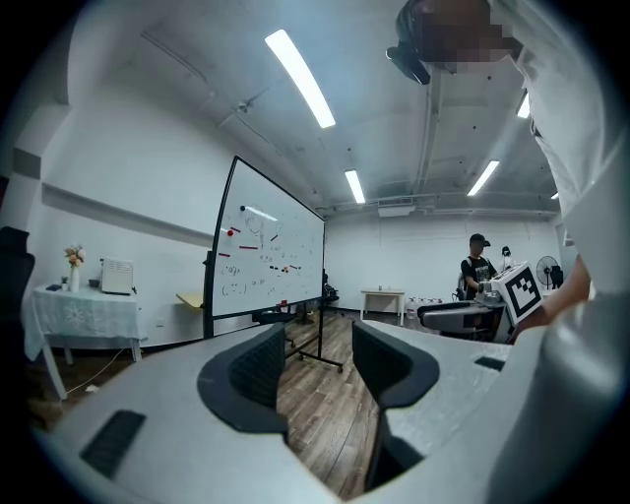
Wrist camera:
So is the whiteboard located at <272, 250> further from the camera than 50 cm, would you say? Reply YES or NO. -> YES.
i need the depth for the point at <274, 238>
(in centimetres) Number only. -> 103.6
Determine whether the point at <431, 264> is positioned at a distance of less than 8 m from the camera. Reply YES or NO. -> YES.
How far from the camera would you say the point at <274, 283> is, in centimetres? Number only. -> 101.5
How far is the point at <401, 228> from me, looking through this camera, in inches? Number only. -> 165.4
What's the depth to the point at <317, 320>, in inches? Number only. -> 134.4
